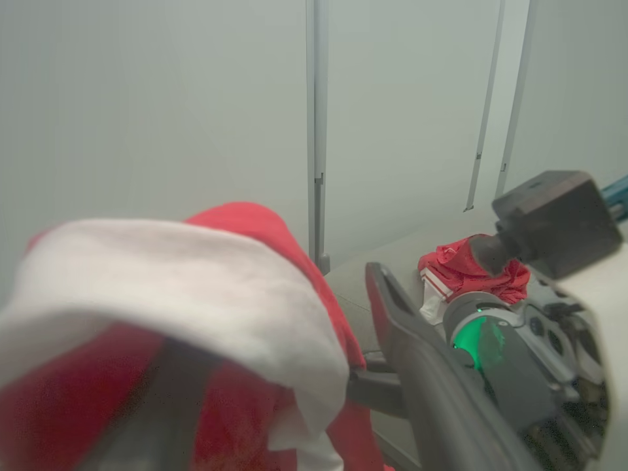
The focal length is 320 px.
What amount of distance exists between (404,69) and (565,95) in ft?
2.184

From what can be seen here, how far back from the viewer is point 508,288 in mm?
494

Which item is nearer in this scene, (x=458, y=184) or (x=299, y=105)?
(x=299, y=105)

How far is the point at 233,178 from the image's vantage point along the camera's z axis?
0.735 m

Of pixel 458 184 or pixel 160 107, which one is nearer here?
pixel 160 107

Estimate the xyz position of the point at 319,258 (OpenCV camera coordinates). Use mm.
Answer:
(16, 72, 1010)

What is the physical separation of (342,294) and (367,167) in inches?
22.16

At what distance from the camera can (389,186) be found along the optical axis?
45.85 inches

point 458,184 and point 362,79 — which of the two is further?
point 458,184

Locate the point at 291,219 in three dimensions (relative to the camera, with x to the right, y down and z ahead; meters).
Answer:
(-0.063, -0.043, 0.890)

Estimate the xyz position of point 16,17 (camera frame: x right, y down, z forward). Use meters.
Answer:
(-0.421, -0.308, 0.411)

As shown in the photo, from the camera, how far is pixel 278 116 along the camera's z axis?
77.0cm

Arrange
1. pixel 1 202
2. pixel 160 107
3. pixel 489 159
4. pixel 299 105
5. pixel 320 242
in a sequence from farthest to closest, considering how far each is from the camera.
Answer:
1. pixel 489 159
2. pixel 320 242
3. pixel 299 105
4. pixel 160 107
5. pixel 1 202

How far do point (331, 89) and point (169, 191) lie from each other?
501 mm

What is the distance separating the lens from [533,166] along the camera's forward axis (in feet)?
4.381

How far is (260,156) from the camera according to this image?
2.518ft

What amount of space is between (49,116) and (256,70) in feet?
1.321

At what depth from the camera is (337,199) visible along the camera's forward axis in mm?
999

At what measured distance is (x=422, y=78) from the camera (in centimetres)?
109.8

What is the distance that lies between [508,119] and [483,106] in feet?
0.431

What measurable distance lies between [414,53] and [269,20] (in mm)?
560

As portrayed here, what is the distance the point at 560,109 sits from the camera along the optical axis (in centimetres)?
120.2

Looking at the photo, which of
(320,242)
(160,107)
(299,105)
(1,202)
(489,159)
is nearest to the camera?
(1,202)
